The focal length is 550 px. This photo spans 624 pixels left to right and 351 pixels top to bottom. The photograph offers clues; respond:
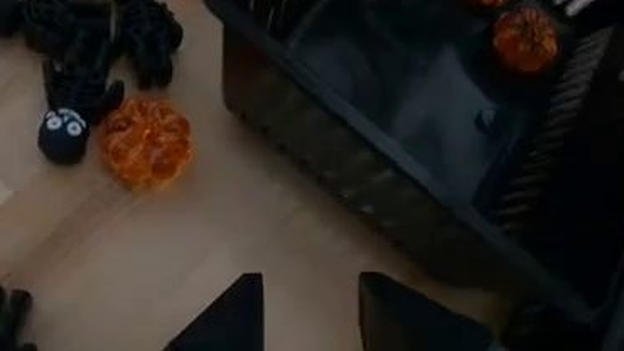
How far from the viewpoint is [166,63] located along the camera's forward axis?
0.149 m

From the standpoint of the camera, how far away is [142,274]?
13.7 centimetres

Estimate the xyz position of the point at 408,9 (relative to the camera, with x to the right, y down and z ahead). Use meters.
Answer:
(0.034, -0.059, 0.202)

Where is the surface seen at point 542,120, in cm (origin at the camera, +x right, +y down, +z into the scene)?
(8.0, -1.9, 19.9)

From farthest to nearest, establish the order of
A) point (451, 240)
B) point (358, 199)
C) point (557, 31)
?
point (557, 31) > point (358, 199) > point (451, 240)

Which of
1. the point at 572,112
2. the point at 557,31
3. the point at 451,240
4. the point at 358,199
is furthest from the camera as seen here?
the point at 557,31

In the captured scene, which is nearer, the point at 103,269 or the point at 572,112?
the point at 103,269

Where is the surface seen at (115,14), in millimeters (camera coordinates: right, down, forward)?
(-56, -45, 152)

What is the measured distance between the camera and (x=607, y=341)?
0.115 meters

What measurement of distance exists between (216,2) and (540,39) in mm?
147

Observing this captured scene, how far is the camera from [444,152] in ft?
0.615

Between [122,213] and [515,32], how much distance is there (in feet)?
0.511

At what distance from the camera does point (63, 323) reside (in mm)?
126

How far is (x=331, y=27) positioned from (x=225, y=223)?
0.257 feet

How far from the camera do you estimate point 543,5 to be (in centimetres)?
22.7

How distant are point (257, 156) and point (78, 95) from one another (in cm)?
5.2

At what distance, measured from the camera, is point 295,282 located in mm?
153

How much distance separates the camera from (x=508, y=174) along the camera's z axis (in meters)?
0.188

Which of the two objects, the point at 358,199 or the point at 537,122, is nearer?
the point at 358,199

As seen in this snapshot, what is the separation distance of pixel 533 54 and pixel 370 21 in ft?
0.210

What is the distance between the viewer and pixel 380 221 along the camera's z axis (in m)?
0.153

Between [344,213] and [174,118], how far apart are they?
5.8 centimetres

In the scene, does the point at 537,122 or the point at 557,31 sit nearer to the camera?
the point at 537,122
